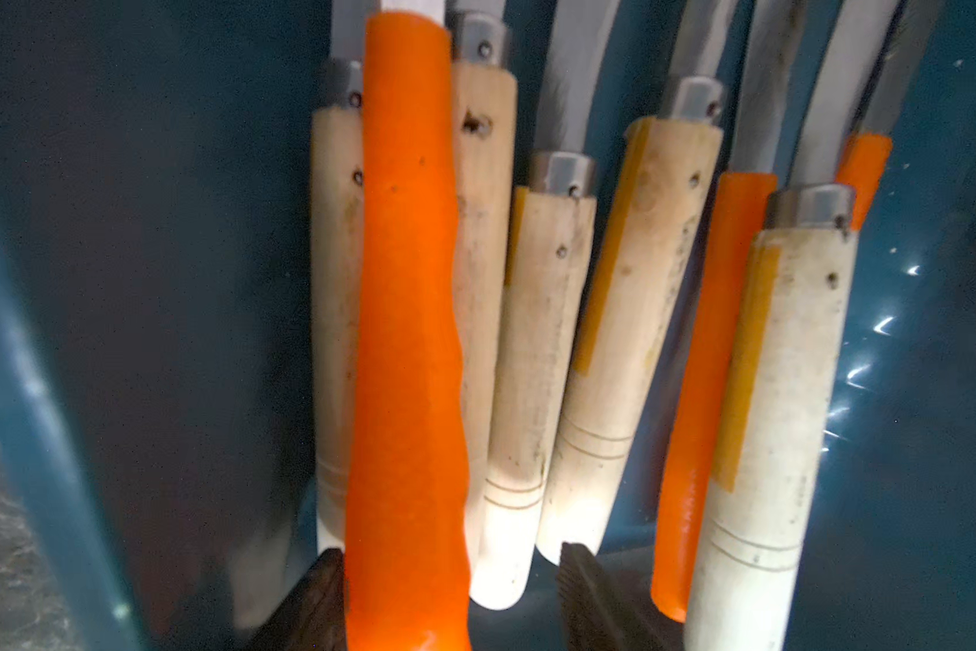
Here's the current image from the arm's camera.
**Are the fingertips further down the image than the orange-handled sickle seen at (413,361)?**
yes

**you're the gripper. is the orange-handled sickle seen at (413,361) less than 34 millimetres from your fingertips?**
no

